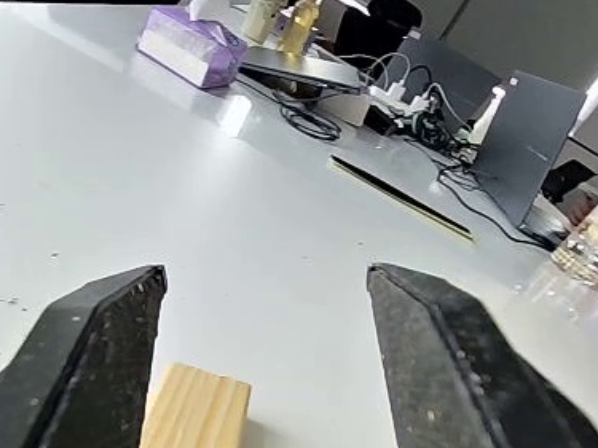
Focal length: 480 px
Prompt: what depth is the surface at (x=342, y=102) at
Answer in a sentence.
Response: The surface at (x=342, y=102) has a depth from the camera of 90.3 centimeters.

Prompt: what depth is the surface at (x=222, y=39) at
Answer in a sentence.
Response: The surface at (x=222, y=39) has a depth from the camera of 61.3 centimeters.

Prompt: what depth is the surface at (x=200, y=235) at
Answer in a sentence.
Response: The surface at (x=200, y=235) has a depth from the camera of 30.7 centimeters.

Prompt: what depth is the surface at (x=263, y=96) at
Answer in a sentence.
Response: The surface at (x=263, y=96) has a depth from the camera of 74.9 centimeters.

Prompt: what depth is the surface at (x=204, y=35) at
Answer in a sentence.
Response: The surface at (x=204, y=35) has a depth from the camera of 58.0 centimeters.

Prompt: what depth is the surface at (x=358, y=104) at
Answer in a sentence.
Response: The surface at (x=358, y=104) has a depth from the camera of 90.7 centimeters.

